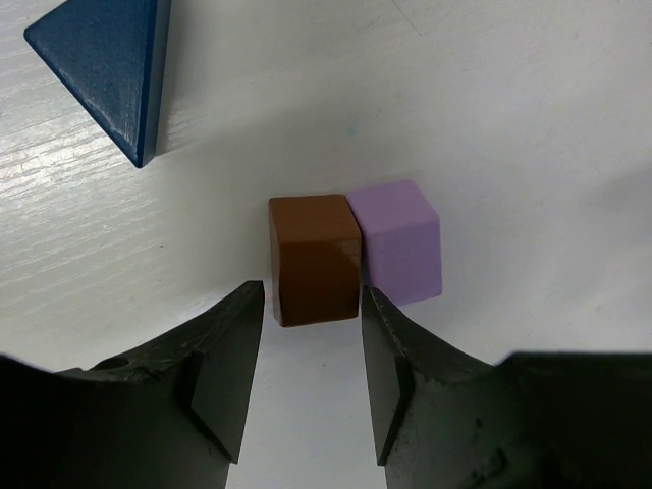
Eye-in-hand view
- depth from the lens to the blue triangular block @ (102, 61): 4.0 inches.
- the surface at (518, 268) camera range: 7.8 inches.
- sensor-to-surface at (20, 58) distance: 4.7 inches.
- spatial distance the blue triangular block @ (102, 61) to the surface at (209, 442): 3.8 inches.
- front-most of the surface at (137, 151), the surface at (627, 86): The surface at (137, 151).
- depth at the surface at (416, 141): 6.3 inches.
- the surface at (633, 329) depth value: 9.3 inches.
